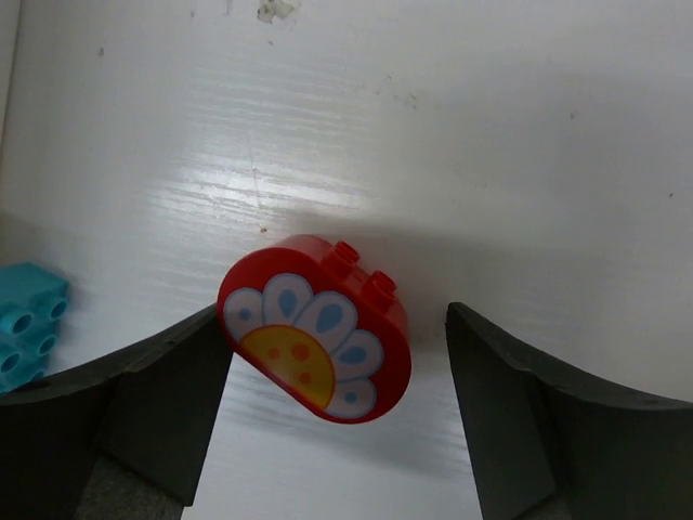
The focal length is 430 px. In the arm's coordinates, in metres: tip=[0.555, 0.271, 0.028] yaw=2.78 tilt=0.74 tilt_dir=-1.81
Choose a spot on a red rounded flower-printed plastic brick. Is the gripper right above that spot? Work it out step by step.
Red rounded flower-printed plastic brick: pixel (318, 324)
Where the gripper would land: (339, 311)
Gap right in the image ≈ -0.002 m
Gap up in the image ≈ 0.002 m
Image right, in the arm's axes = (cos(yaw), sin(yaw)) = (cos(2.78), sin(2.78)) = (-0.935, 0.354)
Image up, in the arm's axes = (-sin(yaw), cos(yaw)) = (-0.354, -0.935)
Move = gap right × image right + gap up × image up = -0.002 × (-0.935, 0.354) + 0.002 × (-0.354, -0.935) = (0.001, -0.003) m
Target = tip + move = (0.555, 0.271) + (0.001, -0.003) = (0.556, 0.268) m
Length of the move = √(0.001² + (-0.003)²) = 0.003 m
Lined up (within 0.02 m)? 0.003 < 0.02, so yes
